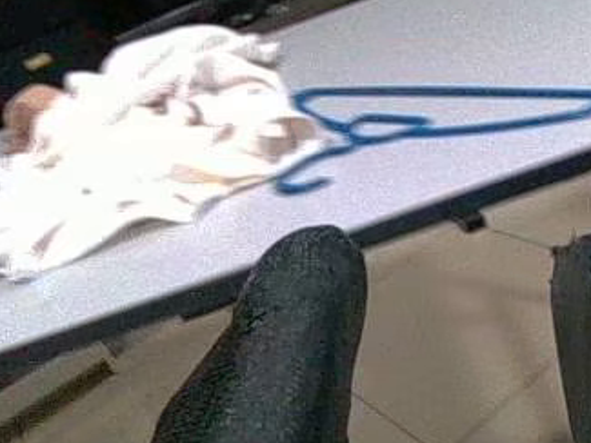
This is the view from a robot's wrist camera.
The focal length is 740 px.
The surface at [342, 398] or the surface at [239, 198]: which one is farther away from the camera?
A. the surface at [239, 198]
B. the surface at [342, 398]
A.
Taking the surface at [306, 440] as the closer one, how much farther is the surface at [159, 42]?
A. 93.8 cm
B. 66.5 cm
B.
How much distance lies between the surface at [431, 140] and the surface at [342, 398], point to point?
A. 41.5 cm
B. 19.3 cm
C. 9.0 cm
A.
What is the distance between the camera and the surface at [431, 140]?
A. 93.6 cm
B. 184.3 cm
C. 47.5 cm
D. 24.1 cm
C.
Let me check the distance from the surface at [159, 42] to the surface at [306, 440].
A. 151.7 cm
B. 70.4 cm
B.
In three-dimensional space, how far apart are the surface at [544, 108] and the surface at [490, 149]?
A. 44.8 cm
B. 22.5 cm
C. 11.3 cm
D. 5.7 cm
D.
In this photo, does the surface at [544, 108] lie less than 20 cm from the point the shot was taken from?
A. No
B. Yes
A.
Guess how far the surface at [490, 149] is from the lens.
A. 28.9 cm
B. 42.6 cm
B.
